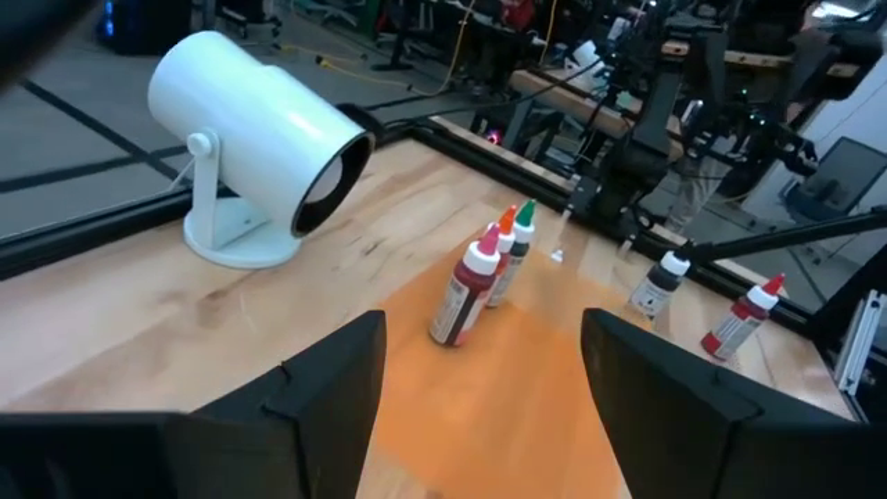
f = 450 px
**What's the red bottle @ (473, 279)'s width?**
I'd say 3.4 centimeters.

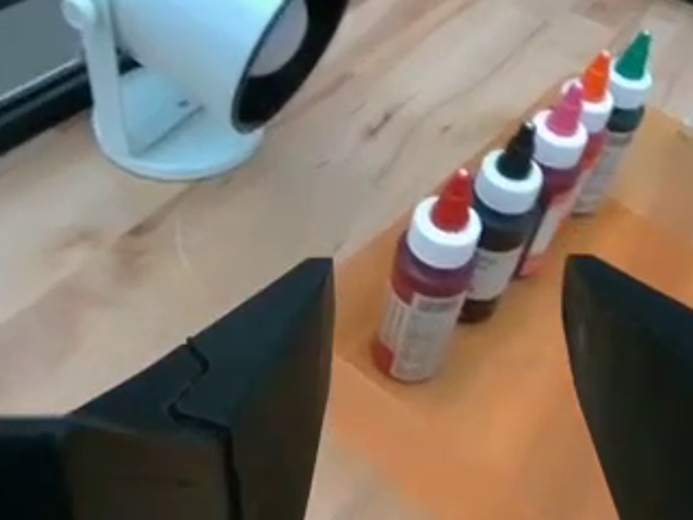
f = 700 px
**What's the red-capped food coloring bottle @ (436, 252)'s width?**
I'd say 3.1 centimeters.

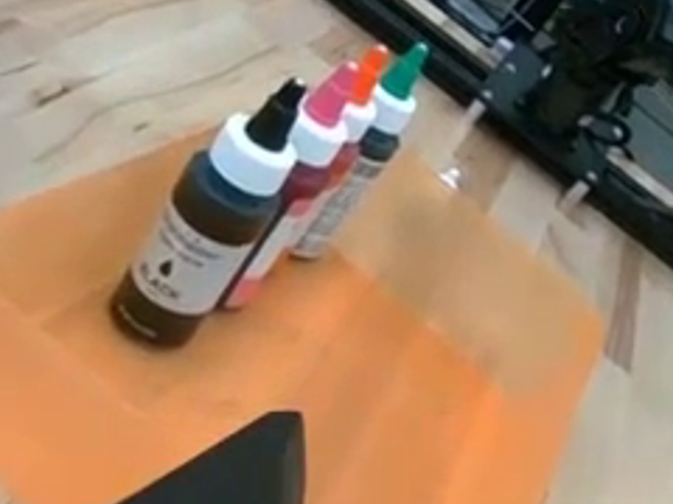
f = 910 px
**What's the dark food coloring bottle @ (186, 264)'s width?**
I'd say 3.4 centimeters.

